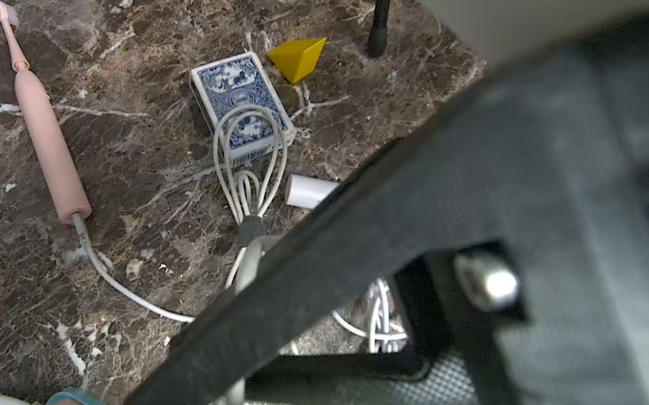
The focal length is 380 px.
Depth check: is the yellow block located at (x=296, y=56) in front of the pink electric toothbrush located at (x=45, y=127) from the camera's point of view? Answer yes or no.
No.
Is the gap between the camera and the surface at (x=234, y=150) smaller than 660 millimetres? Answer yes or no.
Yes.
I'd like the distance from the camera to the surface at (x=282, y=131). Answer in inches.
Roughly 13.1 inches from the viewpoint.
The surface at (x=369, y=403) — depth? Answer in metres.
0.094 metres, roughly.
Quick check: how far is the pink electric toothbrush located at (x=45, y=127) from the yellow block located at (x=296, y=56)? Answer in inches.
Best guess: 8.9 inches.
